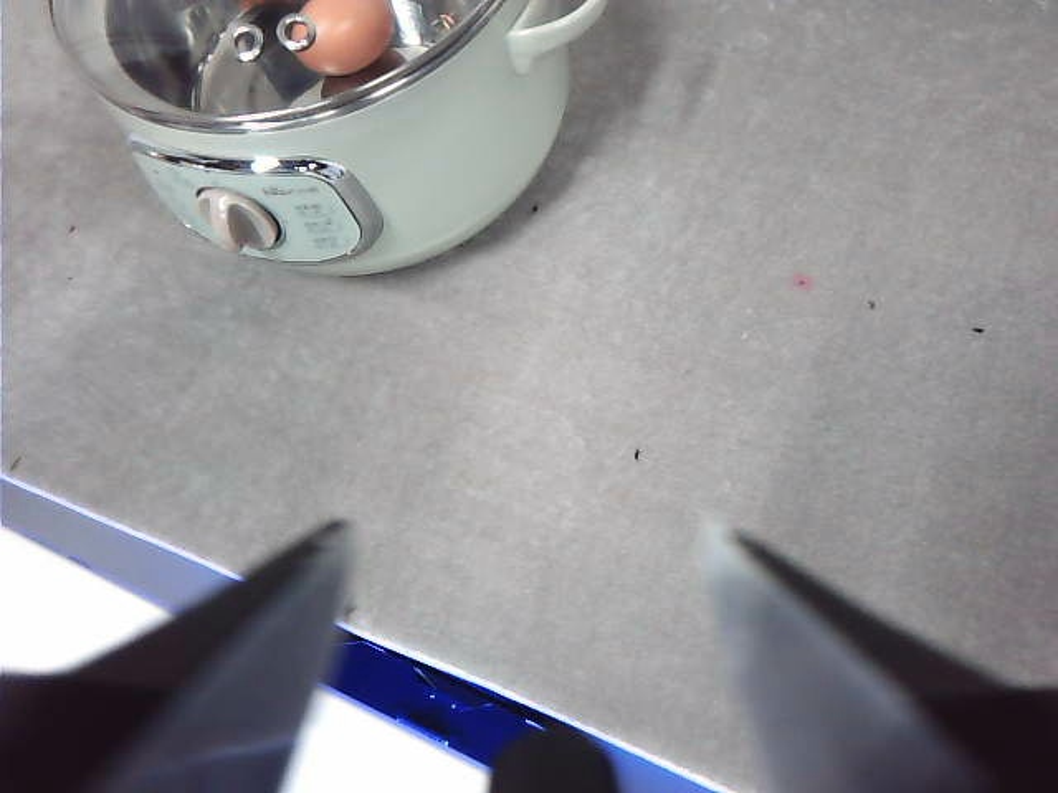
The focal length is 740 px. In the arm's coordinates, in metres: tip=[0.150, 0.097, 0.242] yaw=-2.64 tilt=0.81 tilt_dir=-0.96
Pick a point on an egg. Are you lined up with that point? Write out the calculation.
Egg: pixel (344, 28)
Spot straight below the gripper: (592, 662)
Offset right in the picture ~ -0.117 m
Offset up in the picture ~ 0.297 m
Picture right, in the arm's axes = (cos(yaw), sin(yaw)) = (cos(-2.64), sin(-2.64)) = (-0.877, -0.481)
Picture up, in the arm's axes = (-sin(yaw), cos(yaw)) = (0.481, -0.877)
Move = offset right * picture right + offset up * picture up = -0.117 * (-0.877, -0.481) + 0.297 * (0.481, -0.877) = (0.245, -0.204) m
Goal = tip + move = (0.150, 0.097) + (0.245, -0.204) = (0.395, -0.107) m
Distance to move = sqrt(0.245**2 + (-0.204)**2) = 0.319 m
Lined up (within 0.02 m)? 0.319 >= 0.02, so no
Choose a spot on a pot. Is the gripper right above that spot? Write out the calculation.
Pot: pixel (430, 164)
Spot straight below the gripper: (592, 662)
Offset right in the picture ~ -0.069 m
Offset up in the picture ~ 0.216 m
Picture right, in the arm's axes = (cos(yaw), sin(yaw)) = (cos(-2.64), sin(-2.64)) = (-0.877, -0.481)
Picture up, in the arm's axes = (-sin(yaw), cos(yaw)) = (0.481, -0.877)
Move = offset right * picture right + offset up * picture up = -0.069 * (-0.877, -0.481) + 0.216 * (0.481, -0.877) = (0.164, -0.156) m
Goal = tip + move = (0.150, 0.097) + (0.164, -0.156) = (0.314, -0.059) m
Distance to move = sqrt(0.164**2 + (-0.156)**2) = 0.226 m
Lined up (within 0.02 m)? 0.226 >= 0.02, so no
